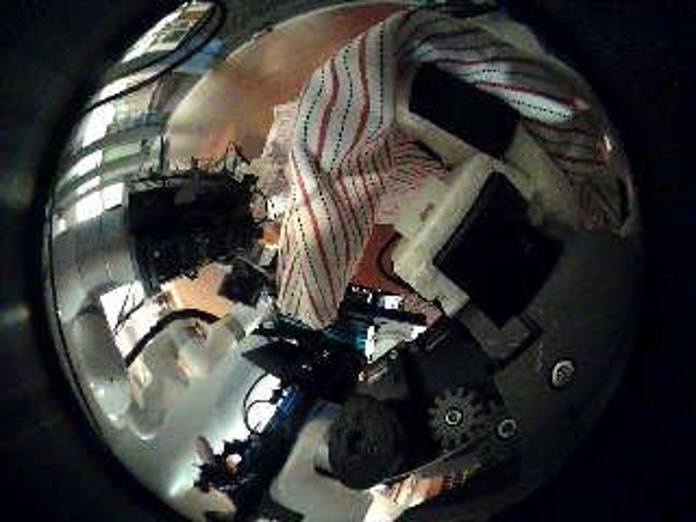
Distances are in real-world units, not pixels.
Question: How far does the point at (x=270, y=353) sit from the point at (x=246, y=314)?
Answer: Approximately 7.0 inches.

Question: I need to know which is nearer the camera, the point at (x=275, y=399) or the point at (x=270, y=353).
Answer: The point at (x=275, y=399).

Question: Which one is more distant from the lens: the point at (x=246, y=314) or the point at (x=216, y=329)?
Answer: The point at (x=246, y=314).

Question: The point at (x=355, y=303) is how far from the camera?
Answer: Approximately 17.2 inches.

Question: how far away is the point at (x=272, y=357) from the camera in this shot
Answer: Approximately 18.8 inches.

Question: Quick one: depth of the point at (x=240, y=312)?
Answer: Approximately 17.5 inches.

